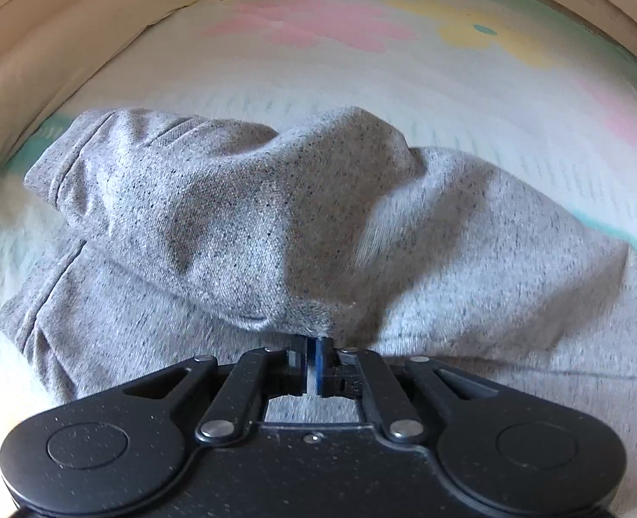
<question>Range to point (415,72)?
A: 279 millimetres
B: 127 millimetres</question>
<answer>A</answer>
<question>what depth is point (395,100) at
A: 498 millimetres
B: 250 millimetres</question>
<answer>B</answer>
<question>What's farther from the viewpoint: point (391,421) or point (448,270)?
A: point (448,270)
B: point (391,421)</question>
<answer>A</answer>
